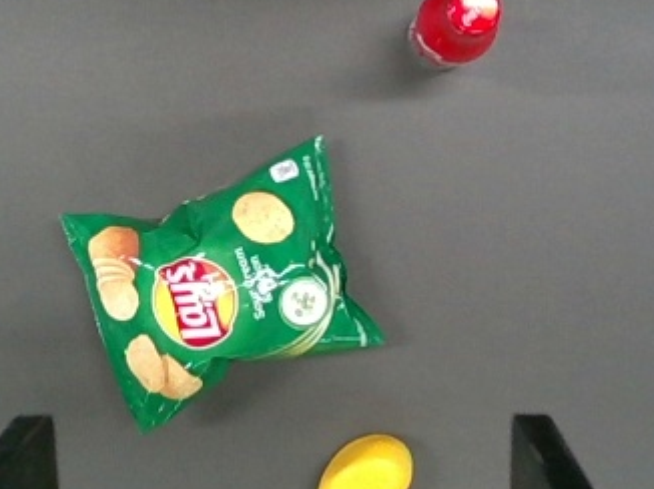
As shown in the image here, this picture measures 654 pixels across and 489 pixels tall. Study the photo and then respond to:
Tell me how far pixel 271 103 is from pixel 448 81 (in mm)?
134

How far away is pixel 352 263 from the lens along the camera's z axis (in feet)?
2.021

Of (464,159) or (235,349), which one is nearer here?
(235,349)

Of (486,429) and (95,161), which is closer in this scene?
(95,161)

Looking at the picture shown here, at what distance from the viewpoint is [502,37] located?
1.924 feet

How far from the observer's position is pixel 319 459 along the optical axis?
648 millimetres

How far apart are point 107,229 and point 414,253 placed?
229mm

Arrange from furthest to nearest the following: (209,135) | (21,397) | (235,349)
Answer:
(21,397), (209,135), (235,349)

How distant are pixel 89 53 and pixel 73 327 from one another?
8.34 inches

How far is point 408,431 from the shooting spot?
2.114 feet

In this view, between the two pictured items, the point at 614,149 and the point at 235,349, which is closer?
the point at 235,349

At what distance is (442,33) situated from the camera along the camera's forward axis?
483 mm

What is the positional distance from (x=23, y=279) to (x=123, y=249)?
10.3cm

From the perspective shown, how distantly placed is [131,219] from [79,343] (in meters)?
0.109

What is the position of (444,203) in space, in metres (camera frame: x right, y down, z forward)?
(0.089, -0.032, 0.609)

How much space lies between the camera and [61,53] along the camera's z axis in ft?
1.920

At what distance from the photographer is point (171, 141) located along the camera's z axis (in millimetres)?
599

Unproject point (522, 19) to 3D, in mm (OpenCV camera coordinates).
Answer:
(147, -169, 583)

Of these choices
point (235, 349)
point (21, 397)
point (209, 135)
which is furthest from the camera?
point (21, 397)

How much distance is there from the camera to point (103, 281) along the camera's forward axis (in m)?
0.572

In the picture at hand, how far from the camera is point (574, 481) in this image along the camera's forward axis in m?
0.122

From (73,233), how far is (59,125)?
0.279ft

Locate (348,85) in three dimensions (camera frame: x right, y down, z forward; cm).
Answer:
(1.6, -12.0, 59.2)
